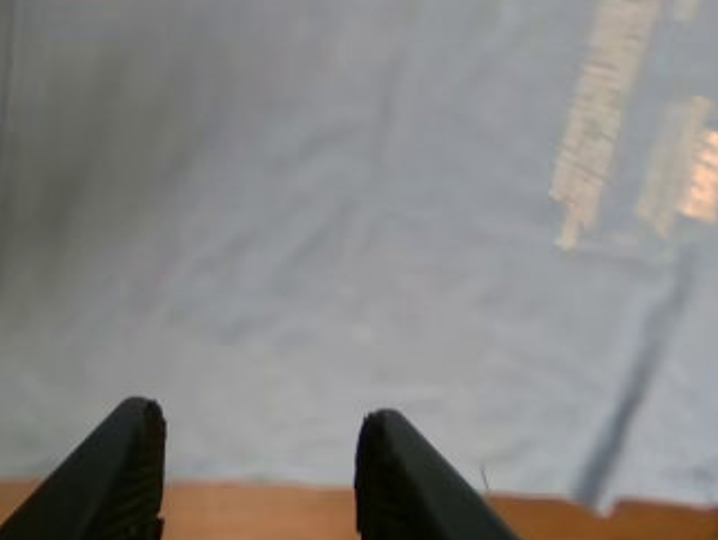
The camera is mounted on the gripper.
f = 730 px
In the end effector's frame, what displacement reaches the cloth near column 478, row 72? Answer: 3.5 in to the right / 0.9 in down / 8.8 in forward
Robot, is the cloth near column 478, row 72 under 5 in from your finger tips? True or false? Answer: false
